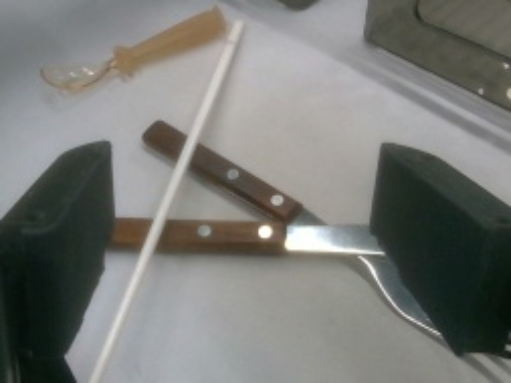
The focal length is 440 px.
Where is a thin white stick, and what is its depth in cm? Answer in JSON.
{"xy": [154, 232], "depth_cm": 20.4}
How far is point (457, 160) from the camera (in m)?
0.218
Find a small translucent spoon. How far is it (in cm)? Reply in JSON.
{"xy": [198, 29], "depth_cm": 30.0}
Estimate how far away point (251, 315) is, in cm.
18.4
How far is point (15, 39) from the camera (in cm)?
34.6
